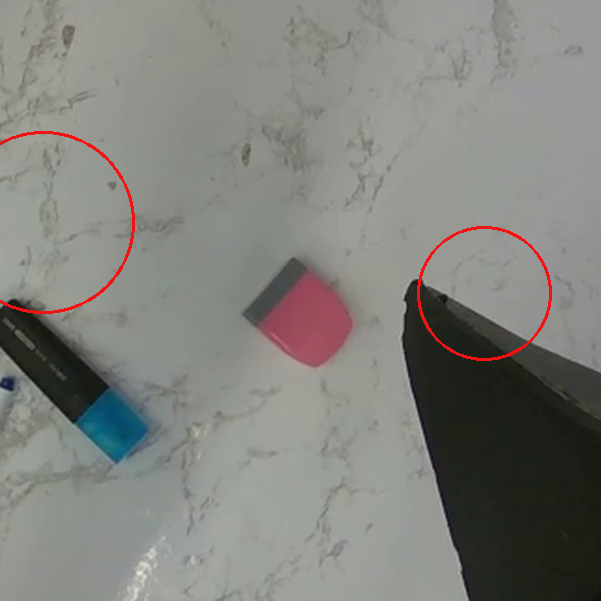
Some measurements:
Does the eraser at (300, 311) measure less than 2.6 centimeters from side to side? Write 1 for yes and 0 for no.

0

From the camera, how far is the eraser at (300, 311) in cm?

Somewhere near 40.3 centimeters.

